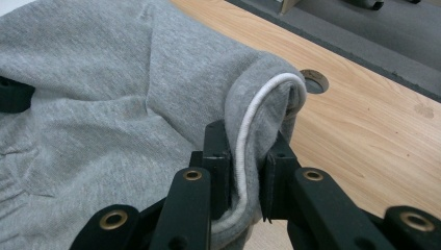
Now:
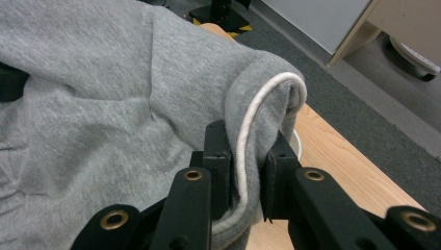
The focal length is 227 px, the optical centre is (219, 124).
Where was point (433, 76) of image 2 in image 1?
[381, 3]
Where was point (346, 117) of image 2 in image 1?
hidden
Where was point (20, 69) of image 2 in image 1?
moved
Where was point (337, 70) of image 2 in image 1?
[290, 16]
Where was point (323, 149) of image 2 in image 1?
[225, 19]
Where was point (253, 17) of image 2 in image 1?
out of view
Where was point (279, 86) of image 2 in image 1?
moved
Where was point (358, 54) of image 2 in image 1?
out of view
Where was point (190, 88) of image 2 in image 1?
moved
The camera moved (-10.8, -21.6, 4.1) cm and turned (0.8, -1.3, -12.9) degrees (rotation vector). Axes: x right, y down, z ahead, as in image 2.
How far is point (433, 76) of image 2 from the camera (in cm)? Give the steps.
Same point in image 1: (381, 3)
Lens distortion: small
Without the rotation = (381, 3) rotated by (-0.8, 1.3, 12.9) degrees = (411, 45)
Parallax in y = 45 − 76 = -31 px
Pixels from centre = 45 − 124 = -79 px
Depth = (focal length × move down − pixels from centre × move ahead) ÷ parallax = (227 × (-21.6) − (-79) × 4.1) ÷ (-31) = (-4903.2 − (-323.9)) ÷ (-31) = -4579.3 ÷ (-31) = 147.7 cm
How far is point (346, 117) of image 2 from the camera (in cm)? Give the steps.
Same point in image 1: hidden, so can't triangulate
Depth by eye ≈ 122.3 cm
